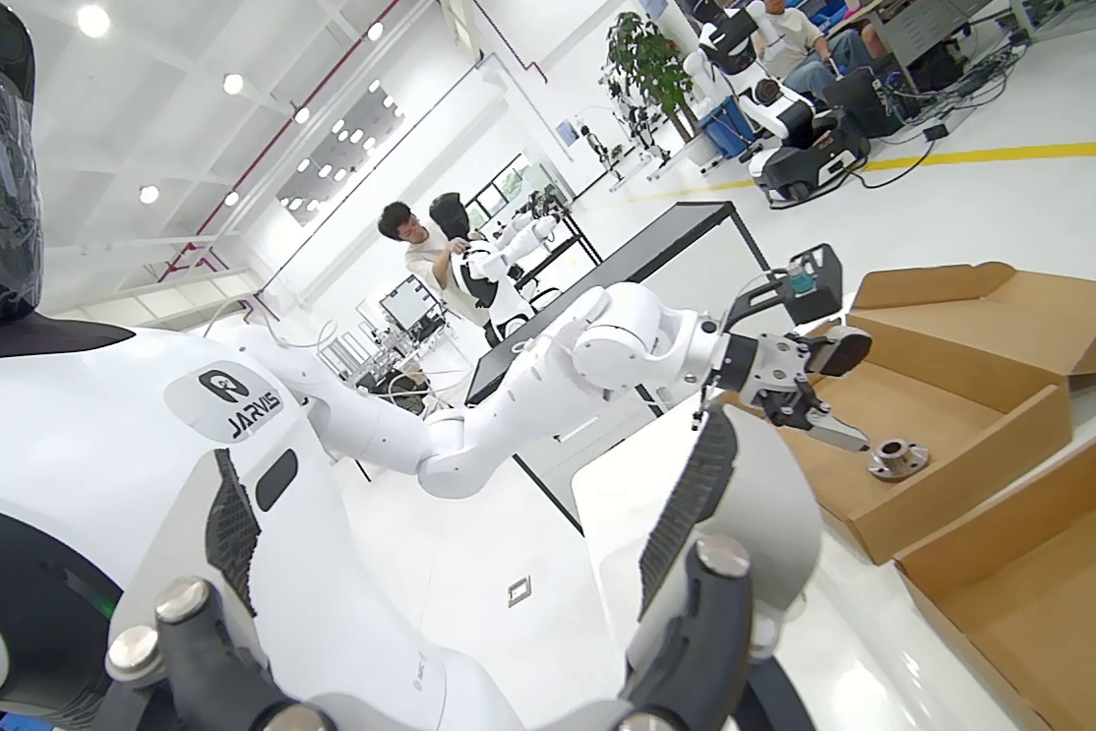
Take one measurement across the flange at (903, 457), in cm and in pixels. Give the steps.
Real size ≈ 5.9 cm
Edges: (869, 469), (927, 449)
Size in the image = √((927 − 869)² + (469 − 449)²) = 61 px
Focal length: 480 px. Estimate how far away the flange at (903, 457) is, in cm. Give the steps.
Depth = focal length × real size ÷ size in the image = 480 × 5.9 ÷ 61 = 46.4 cm
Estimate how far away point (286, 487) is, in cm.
36.2
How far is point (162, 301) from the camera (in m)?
5.439
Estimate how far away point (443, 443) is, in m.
0.589
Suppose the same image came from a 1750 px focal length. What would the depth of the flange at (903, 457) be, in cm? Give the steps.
Depth = focal length × real size ÷ size in the image = 1750 × 5.9 ÷ 61 = 169.3 cm
